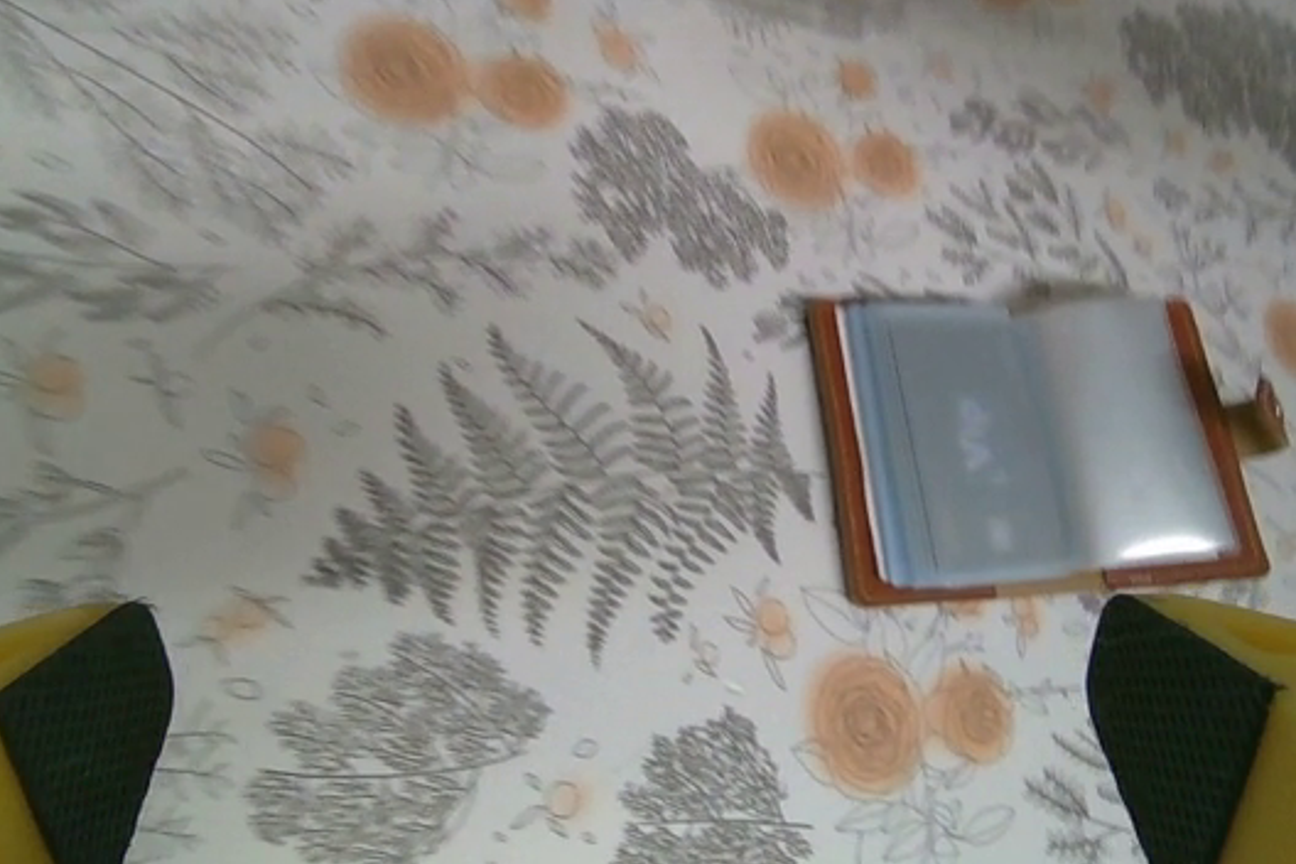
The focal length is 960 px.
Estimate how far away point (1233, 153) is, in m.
0.462
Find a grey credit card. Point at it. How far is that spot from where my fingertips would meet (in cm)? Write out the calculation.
Where the fingertips would meet: pixel (625, 645), depth ≈ 9.4 cm
Grey credit card: pixel (995, 509), depth ≈ 31.7 cm
Forward = object depth - fingertip depth = 31.7 - 9.4 = 22.3 cm
Right of the fingertips ≈ 12.7 cm
Down from the fingertips ≈ 3.7 cm
Straight-line distance = √(forward² + right² + down²) = √(22.3² + 12.7² + 3.7²) = 25.9 cm
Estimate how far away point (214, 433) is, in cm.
25.4
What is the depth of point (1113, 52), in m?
0.456
